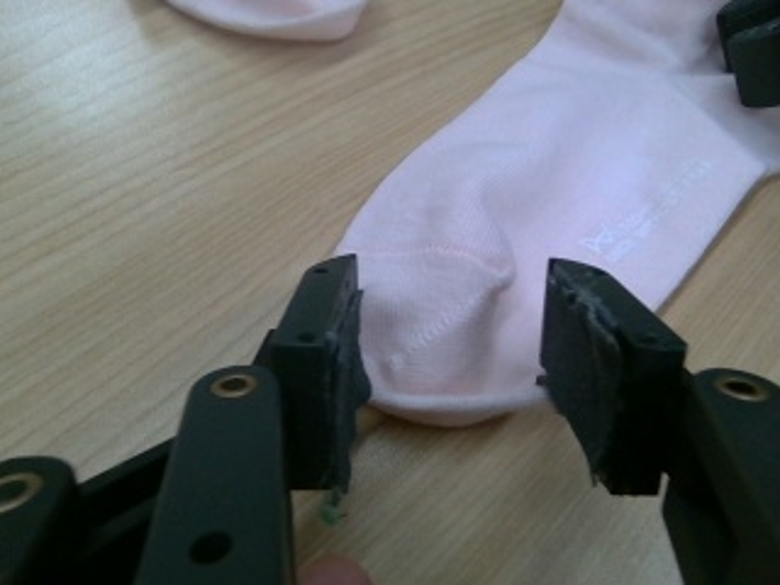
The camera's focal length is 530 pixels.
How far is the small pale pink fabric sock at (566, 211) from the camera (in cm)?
14.4
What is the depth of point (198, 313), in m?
0.111
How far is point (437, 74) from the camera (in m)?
0.160
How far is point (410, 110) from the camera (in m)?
0.151
